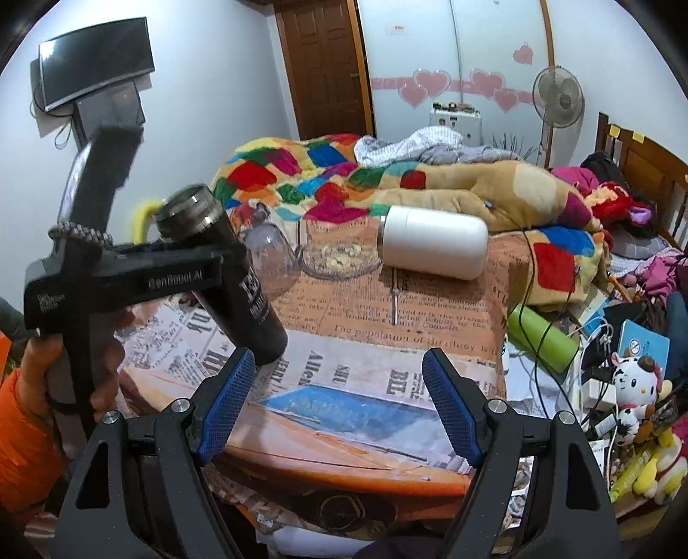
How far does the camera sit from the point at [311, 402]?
0.259 meters

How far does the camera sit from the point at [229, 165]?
0.870 meters

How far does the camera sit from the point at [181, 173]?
1.389 meters

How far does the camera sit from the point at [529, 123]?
1.345 meters

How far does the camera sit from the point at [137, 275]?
0.109 meters

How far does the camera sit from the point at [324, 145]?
1.024 meters

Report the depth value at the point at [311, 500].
0.265 meters

